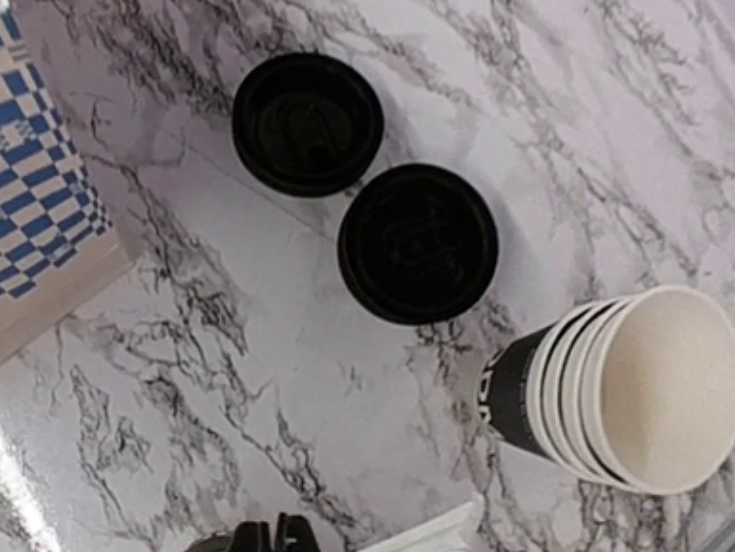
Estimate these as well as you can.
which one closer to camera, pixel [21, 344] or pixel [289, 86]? pixel [21, 344]
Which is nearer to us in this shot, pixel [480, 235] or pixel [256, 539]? pixel [256, 539]
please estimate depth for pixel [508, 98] 44.9 cm
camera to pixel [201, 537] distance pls 35.5 cm
